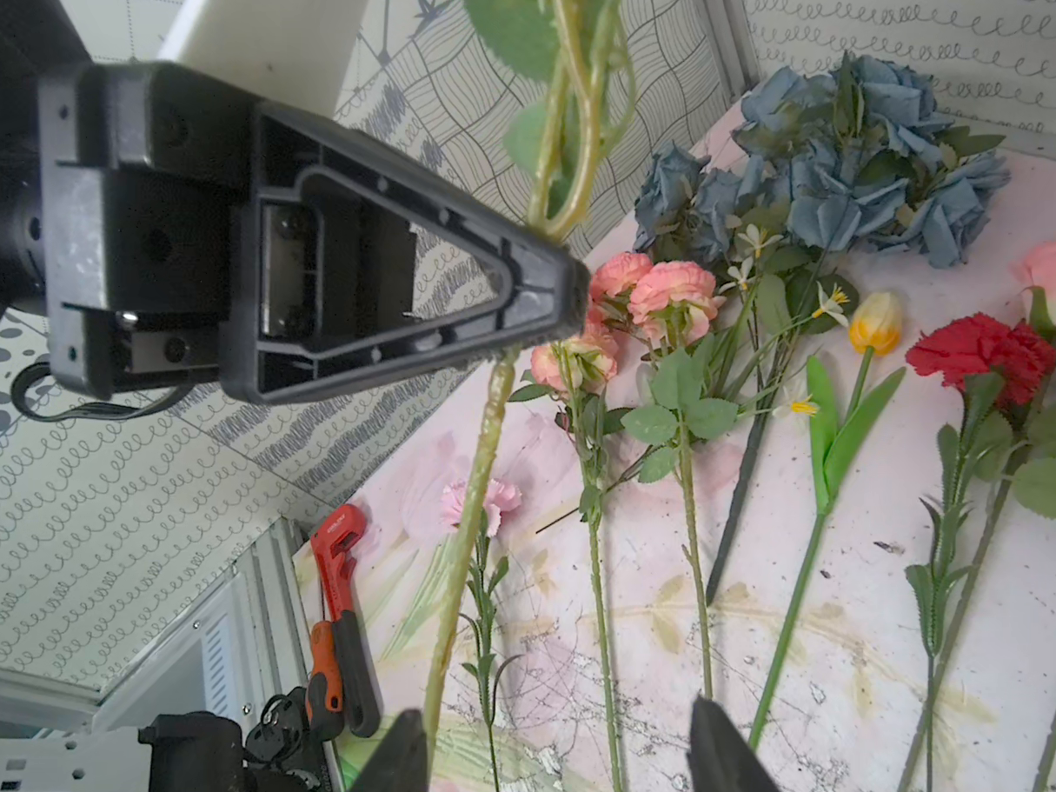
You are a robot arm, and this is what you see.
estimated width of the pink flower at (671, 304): 7.0 centimeters.
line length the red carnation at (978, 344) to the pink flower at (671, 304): 20.8 centimeters.
